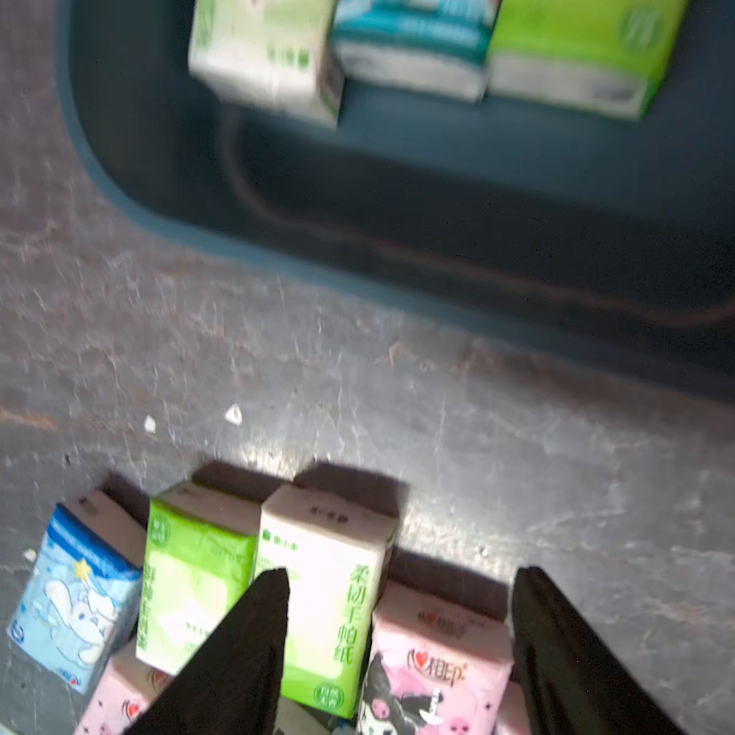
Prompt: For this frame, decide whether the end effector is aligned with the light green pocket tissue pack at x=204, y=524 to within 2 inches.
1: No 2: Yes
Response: 1: No

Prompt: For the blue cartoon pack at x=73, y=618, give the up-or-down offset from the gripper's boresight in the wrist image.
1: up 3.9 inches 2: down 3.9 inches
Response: 2: down 3.9 inches

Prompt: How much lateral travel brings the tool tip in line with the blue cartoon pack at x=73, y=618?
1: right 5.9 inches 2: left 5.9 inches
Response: 2: left 5.9 inches

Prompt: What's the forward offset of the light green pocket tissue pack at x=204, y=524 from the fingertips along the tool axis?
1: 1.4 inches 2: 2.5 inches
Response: 2: 2.5 inches

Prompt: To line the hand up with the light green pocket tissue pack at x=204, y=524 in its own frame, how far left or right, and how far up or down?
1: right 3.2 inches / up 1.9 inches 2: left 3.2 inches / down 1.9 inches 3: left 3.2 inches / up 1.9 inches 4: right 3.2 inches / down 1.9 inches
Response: 2: left 3.2 inches / down 1.9 inches

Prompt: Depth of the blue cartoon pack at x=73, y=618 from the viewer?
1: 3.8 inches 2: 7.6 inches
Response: 2: 7.6 inches

